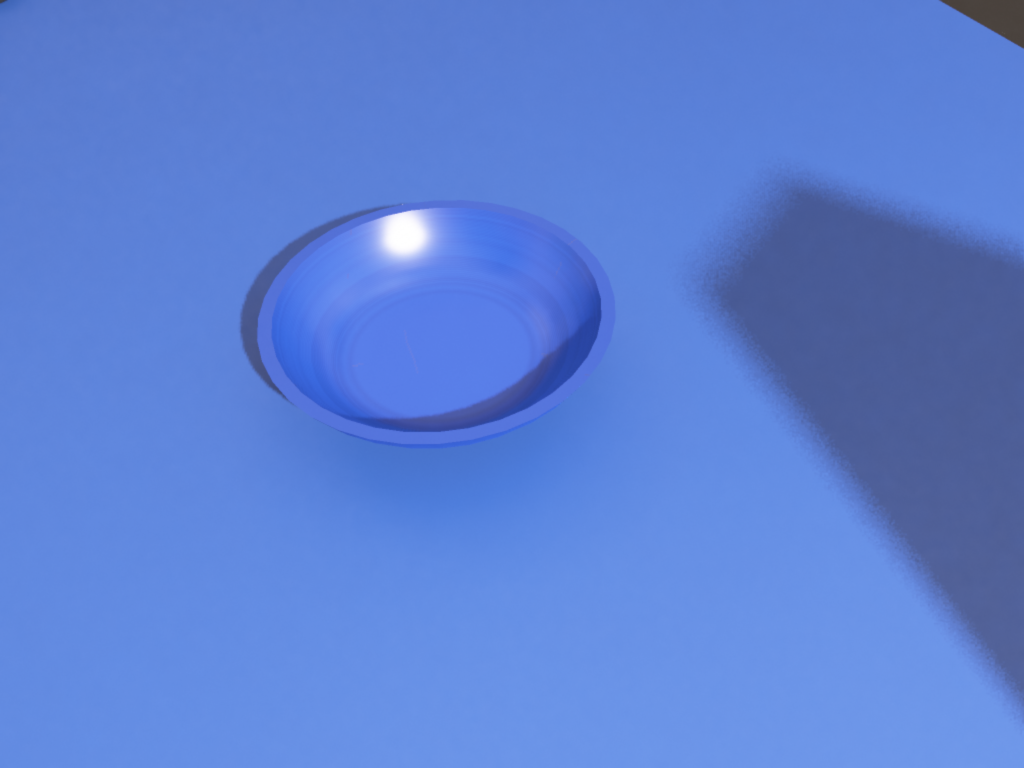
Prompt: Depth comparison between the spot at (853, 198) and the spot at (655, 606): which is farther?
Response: spot at (853, 198)

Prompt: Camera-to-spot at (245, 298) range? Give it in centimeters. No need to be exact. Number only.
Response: 25

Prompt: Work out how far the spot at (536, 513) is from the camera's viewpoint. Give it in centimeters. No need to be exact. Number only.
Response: 21

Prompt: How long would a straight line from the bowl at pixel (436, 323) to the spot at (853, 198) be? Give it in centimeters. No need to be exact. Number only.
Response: 12

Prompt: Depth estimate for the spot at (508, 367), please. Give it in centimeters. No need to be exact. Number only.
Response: 23

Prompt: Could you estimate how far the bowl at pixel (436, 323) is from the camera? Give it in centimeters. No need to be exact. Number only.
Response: 24

